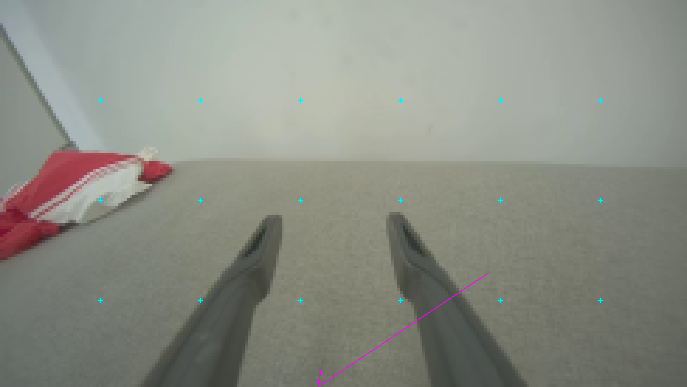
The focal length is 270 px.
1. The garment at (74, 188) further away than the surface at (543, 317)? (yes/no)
yes
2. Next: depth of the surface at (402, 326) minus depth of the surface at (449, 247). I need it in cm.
-4.7 cm
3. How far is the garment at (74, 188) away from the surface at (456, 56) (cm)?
61.8 cm
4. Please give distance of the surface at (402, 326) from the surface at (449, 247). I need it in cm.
7.8 cm
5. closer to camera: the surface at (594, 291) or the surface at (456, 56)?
the surface at (594, 291)
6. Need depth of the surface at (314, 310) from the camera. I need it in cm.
17.7 cm
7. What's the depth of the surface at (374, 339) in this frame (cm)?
15.4 cm
